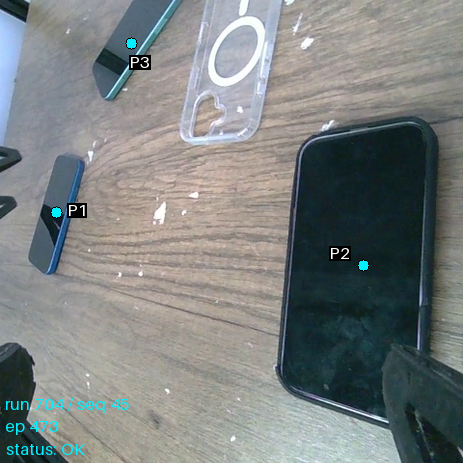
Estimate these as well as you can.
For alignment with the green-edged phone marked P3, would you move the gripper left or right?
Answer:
left
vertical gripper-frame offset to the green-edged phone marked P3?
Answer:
8 cm up
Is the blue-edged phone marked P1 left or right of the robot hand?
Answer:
left
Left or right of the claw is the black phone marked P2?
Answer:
right
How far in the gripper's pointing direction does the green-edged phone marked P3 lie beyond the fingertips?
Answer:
~38 cm
